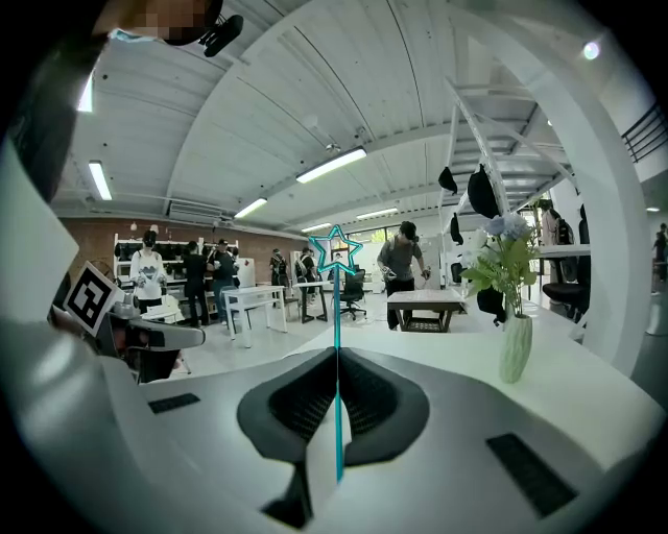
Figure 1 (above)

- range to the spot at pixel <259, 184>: 315 cm
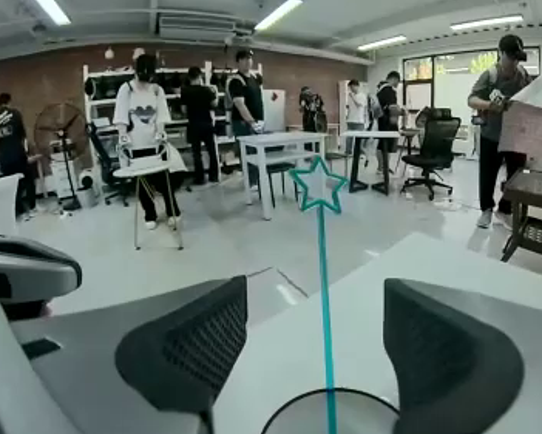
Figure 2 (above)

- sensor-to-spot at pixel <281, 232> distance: 228 cm
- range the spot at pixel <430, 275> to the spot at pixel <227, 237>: 205 cm
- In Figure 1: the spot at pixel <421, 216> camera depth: 493 cm
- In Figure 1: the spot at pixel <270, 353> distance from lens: 194 cm
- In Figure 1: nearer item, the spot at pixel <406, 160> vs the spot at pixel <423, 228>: The spot at pixel <406, 160>
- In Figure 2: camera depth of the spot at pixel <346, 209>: 261 cm
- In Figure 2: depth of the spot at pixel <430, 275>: 34 cm
